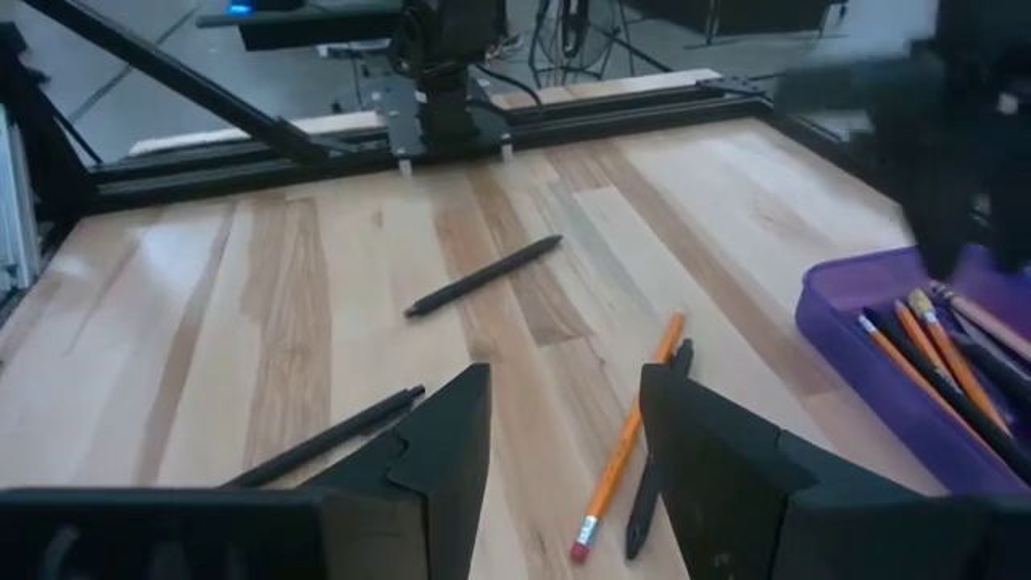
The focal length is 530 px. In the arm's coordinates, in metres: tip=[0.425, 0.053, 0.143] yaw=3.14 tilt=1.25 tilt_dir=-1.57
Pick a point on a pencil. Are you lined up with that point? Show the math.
Pencil: at (627, 439)
Going straight down, the gripper lands: below the picture
Error right in the picture: about 0.046 m
Error up in the picture: about 0.096 m
Picture right, in the arm's axes = (cos(yaw), sin(yaw)) = (cos(3.14), sin(3.14)) = (-1.000, 0.002)
Picture up, in the arm's axes = (-sin(yaw), cos(yaw)) = (-0.002, -1.000)
Move = error right * picture right + error up * picture up = 0.046 * (-1.000, 0.002) + 0.096 * (-0.002, -1.000) = (-0.046, -0.096) m
New position = tip + move = (0.425, 0.053) + (-0.046, -0.096) = (0.379, -0.043) m
Length of the move = sqrt((-0.046)^2 + (-0.096)^2) = 0.106 m
Lined up (within 0.02 m)? 0.106 >= 0.02, so no
